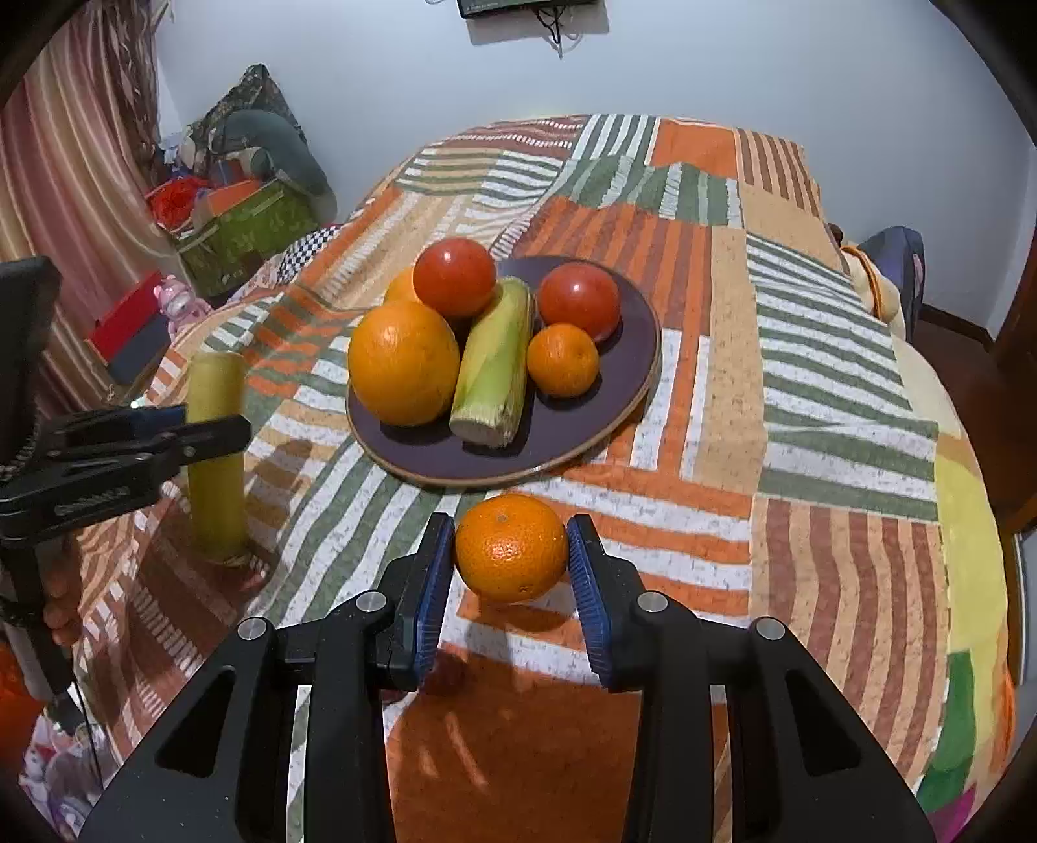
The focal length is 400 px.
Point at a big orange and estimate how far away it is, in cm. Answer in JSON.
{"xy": [404, 362], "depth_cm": 18.3}
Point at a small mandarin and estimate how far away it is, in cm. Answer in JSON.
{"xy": [562, 358], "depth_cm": 19.2}
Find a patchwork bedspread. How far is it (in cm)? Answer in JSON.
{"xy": [837, 364], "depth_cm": 19.1}
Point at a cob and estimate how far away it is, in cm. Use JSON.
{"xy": [213, 410], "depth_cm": 15.6}
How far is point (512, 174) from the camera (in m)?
0.40
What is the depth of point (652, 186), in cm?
34.4
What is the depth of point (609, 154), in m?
0.40
